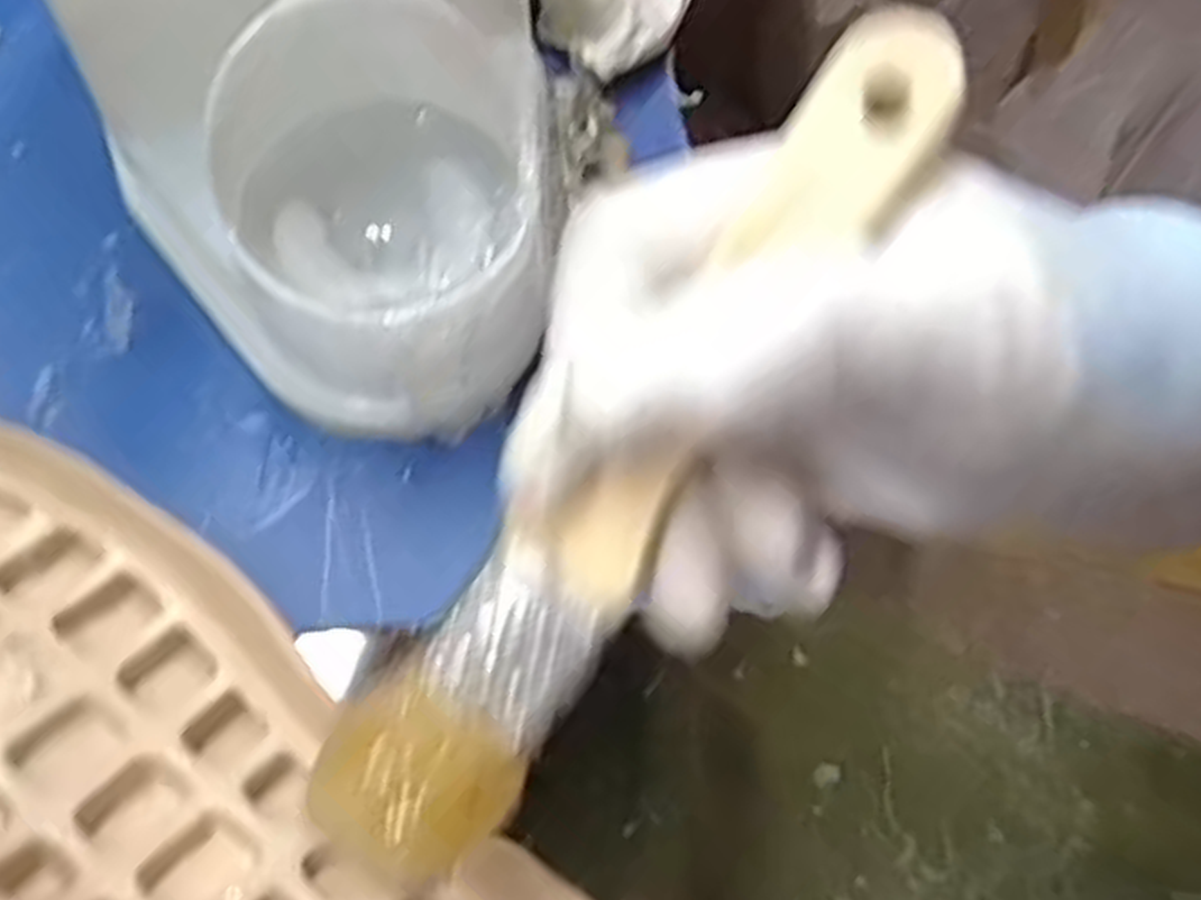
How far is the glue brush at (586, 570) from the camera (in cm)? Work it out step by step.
Opposite edges: (916, 10), (355, 868)
True size parallel to the image plane: about 17.3 cm
Apparent size = sqrt((916 - 355)^2 + (868 - 10)^2) = 1025 px
Focal length: about 1130 px
Depth = focal length * true size / apparent size = 1130 * 17.3 / 1025 = 19.1 cm
